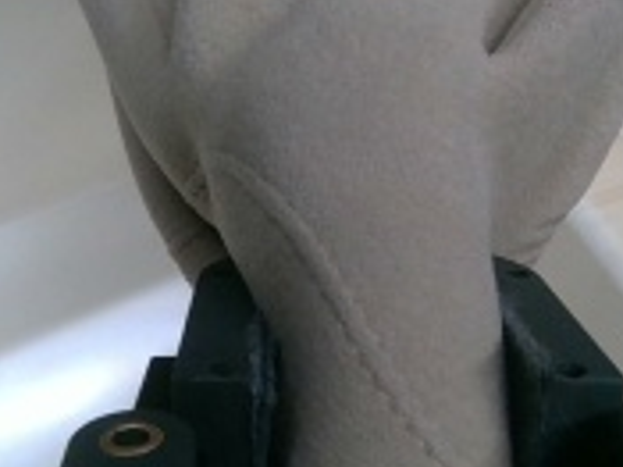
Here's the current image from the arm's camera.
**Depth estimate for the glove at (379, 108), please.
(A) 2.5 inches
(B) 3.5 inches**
(B) 3.5 inches

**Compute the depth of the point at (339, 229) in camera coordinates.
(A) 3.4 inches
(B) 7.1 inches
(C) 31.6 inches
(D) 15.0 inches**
(A) 3.4 inches

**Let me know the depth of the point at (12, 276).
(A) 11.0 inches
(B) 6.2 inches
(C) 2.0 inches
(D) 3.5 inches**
(A) 11.0 inches

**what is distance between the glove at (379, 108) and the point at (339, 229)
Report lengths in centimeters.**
1.5 centimeters

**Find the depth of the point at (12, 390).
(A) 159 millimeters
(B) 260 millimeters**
(B) 260 millimeters

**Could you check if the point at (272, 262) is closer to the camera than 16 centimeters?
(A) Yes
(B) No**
(A) Yes

